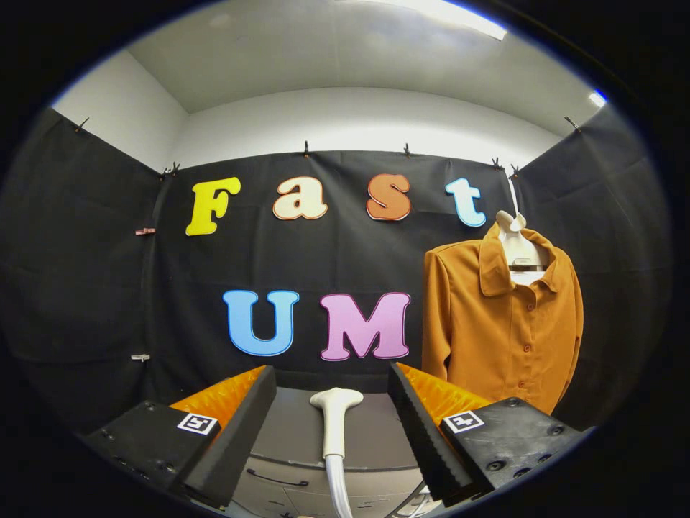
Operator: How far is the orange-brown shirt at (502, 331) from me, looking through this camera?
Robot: About 358mm.
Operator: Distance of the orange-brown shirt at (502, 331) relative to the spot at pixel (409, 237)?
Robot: About 669mm.
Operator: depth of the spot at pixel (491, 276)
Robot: About 377mm.
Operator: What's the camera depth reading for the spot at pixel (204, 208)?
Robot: About 959mm.
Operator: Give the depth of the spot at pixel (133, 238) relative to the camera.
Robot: About 791mm.
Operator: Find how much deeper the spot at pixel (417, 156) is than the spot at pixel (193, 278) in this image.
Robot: About 172mm.
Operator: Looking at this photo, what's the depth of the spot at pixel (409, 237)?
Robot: About 973mm.
